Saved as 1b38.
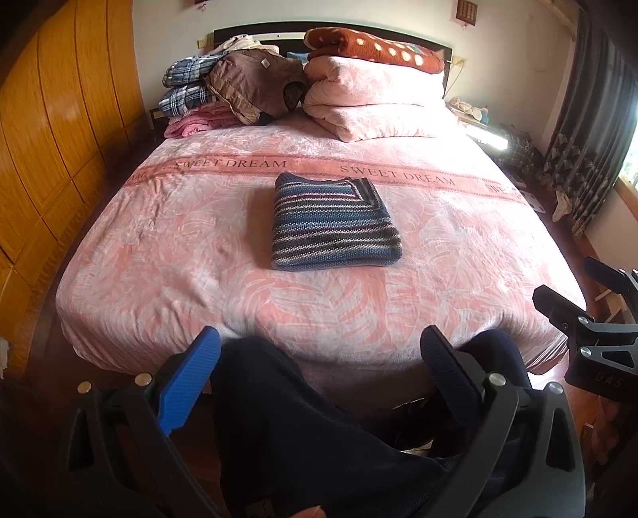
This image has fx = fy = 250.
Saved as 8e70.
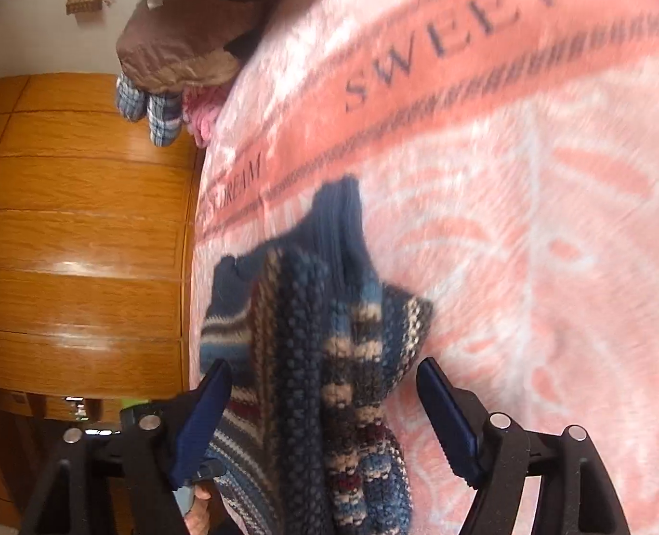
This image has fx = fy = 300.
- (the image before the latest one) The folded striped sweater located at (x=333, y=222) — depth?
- 51.5 cm.
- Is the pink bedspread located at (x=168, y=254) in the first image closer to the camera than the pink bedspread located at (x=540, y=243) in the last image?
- No.
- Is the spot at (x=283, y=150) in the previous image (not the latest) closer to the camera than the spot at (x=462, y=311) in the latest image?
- No.
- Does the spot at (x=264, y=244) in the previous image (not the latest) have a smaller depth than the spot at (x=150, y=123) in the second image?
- Yes.
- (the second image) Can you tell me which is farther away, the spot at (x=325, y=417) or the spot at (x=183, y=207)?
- The spot at (x=183, y=207).
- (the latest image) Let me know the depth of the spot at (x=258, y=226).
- 29.2 cm.
